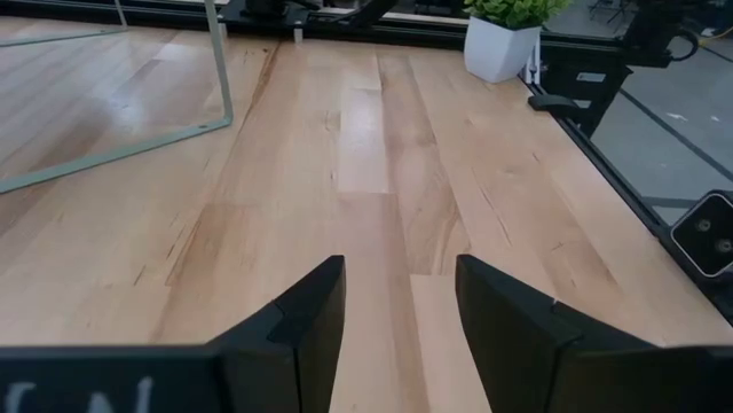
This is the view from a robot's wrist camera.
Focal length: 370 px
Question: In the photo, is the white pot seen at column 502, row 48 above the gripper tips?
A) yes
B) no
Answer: A

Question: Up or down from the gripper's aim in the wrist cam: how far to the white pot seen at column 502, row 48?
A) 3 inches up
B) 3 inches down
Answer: A

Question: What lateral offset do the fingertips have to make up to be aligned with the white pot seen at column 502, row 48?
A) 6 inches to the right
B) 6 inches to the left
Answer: A

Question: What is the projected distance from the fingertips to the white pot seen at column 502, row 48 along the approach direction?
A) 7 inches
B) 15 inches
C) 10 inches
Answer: B

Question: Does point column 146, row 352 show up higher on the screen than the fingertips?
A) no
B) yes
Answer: A

